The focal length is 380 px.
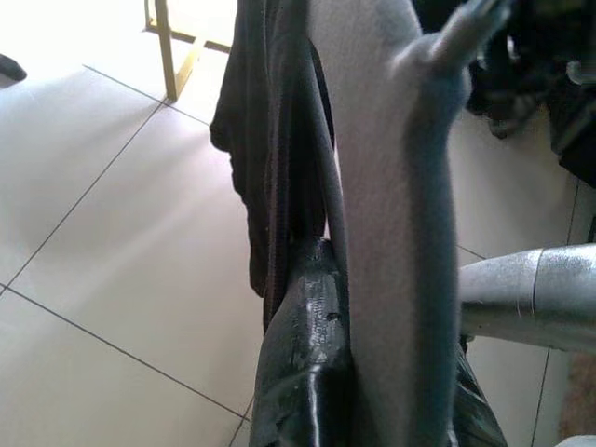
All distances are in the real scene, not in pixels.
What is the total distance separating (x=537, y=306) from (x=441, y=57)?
0.340 meters

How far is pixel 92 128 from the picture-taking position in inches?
36.46

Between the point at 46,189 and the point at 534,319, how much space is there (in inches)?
38.03

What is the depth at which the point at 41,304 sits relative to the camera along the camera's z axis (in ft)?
2.557

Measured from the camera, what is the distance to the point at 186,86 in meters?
1.011

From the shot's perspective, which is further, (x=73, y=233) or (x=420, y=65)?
(x=73, y=233)

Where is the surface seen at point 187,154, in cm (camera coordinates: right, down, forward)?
(-27.4, -17.3, 93.8)

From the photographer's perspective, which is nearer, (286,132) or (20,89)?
(286,132)

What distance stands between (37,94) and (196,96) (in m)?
0.385

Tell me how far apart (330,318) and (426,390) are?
20mm

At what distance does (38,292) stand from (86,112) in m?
0.451

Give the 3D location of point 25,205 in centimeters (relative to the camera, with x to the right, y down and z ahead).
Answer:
(-61.3, -4.2, 84.6)

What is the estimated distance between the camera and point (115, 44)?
40.17 inches

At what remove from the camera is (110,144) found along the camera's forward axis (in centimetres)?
91.7

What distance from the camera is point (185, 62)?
102.1 centimetres

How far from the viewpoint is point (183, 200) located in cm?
89.4

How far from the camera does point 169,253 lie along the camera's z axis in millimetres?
848

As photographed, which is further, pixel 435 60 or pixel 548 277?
pixel 548 277

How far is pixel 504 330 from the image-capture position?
1.179ft

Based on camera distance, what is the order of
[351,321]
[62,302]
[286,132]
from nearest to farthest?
[351,321] < [286,132] < [62,302]

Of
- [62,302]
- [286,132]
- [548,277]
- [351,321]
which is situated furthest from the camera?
[62,302]

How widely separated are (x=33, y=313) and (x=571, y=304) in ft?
2.969

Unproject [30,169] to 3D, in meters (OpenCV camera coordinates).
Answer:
(-0.622, -0.125, 0.873)
